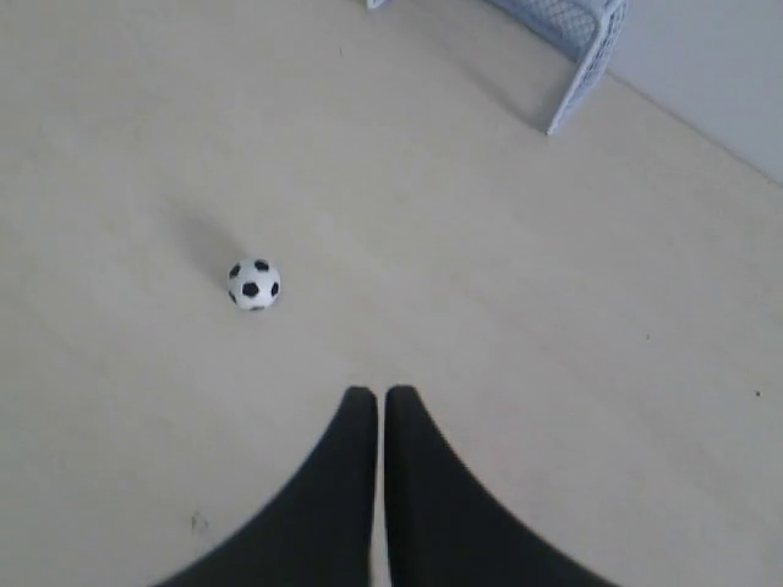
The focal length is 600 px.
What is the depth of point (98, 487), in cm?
37.6
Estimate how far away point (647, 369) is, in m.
0.43
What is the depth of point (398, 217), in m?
0.47
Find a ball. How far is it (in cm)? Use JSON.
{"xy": [253, 280], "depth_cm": 40.1}
